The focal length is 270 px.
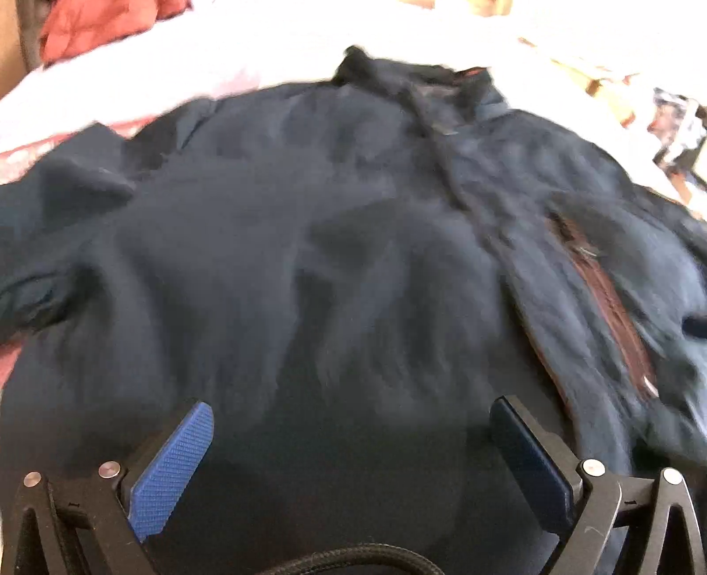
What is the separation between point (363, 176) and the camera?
0.150 meters

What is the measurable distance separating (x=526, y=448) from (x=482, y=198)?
14.8 centimetres

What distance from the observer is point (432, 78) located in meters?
0.243

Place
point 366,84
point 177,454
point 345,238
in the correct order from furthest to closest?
point 366,84 → point 345,238 → point 177,454

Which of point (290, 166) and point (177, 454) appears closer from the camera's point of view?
point (177, 454)

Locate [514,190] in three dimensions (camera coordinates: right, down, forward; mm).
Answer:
(121, -79, 169)

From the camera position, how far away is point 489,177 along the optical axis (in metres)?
0.170

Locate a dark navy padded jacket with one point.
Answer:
[335, 274]

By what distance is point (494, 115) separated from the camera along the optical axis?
20.6 cm

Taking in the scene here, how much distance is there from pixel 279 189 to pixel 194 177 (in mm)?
57

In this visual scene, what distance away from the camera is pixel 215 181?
14.0cm

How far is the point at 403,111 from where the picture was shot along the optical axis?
190mm

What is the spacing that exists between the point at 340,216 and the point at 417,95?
0.531 feet

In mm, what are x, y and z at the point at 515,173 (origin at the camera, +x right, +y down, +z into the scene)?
(133, -101, 182)

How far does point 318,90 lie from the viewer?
178 millimetres

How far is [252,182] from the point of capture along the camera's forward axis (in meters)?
0.142

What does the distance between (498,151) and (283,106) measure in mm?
179
